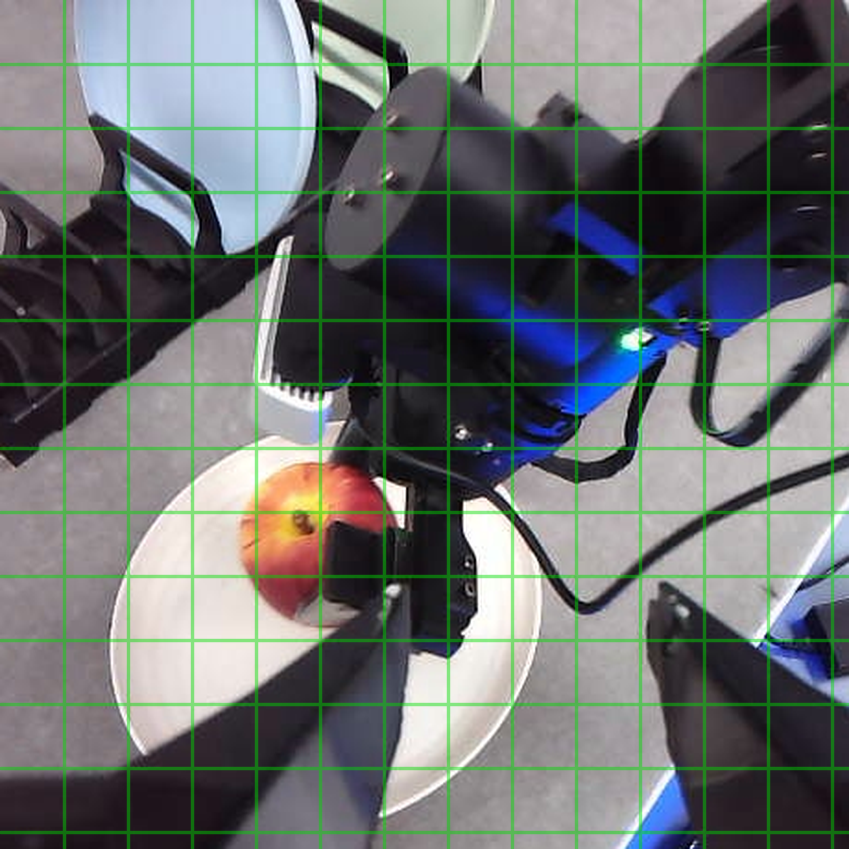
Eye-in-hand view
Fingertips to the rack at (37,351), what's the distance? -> Approximately 44.4 centimetres
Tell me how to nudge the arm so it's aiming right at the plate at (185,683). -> 16.1 centimetres left, then 17.1 centimetres down
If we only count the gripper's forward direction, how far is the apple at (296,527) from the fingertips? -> Approximately 20.8 centimetres
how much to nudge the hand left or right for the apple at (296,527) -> 10.0 centimetres left
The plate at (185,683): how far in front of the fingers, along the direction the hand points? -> Approximately 21.4 centimetres
